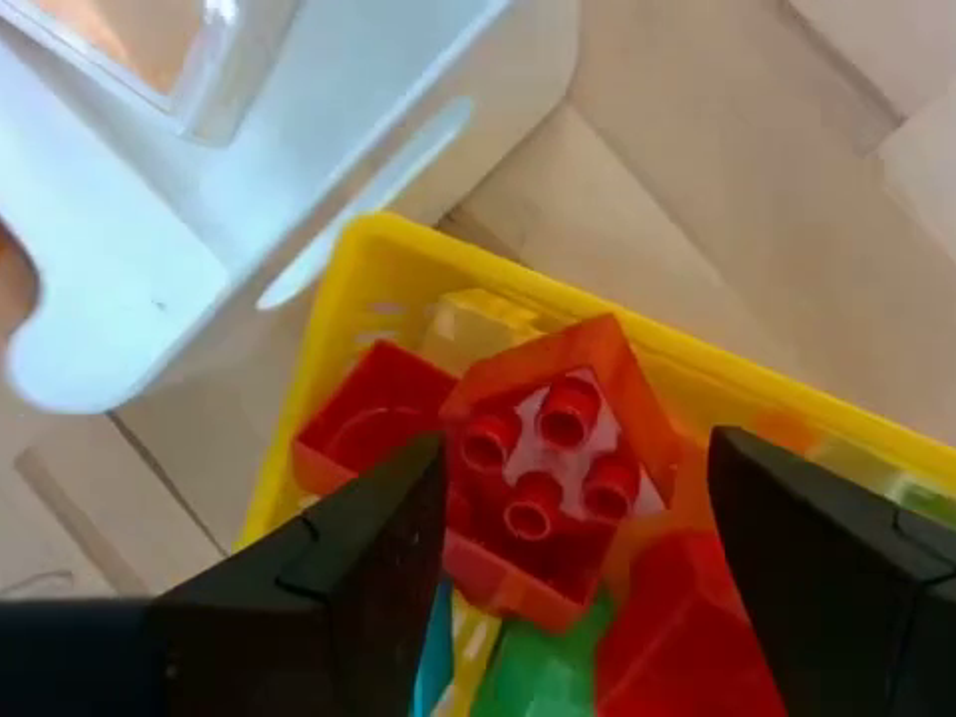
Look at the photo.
jaw alignment to the red block at (x=381, y=409) - 40 millimetres to the left, 1 millimetre up.
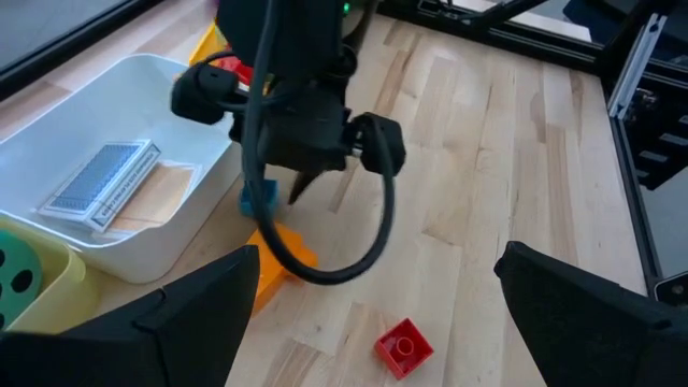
jaw alignment to the white tray at (x=115, y=111) - 242 millimetres to the left, 18 millimetres up.
